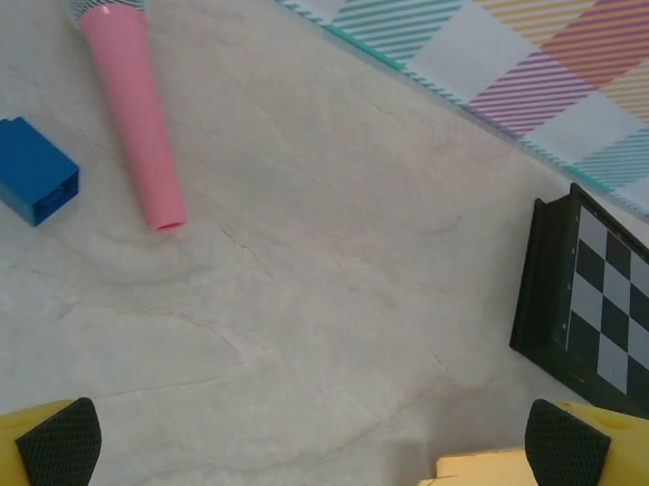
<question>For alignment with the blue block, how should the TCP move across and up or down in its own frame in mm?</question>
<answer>left 144mm, up 21mm</answer>
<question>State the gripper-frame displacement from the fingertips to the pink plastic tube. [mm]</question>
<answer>left 114mm, up 82mm, forward 217mm</answer>
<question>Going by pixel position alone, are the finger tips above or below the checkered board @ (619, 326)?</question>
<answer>below</answer>
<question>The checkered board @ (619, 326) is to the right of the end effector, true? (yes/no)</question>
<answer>yes</answer>
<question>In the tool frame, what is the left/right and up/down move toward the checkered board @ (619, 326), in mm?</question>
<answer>right 286mm, down 159mm</answer>
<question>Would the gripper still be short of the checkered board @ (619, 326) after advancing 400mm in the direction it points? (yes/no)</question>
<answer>no</answer>
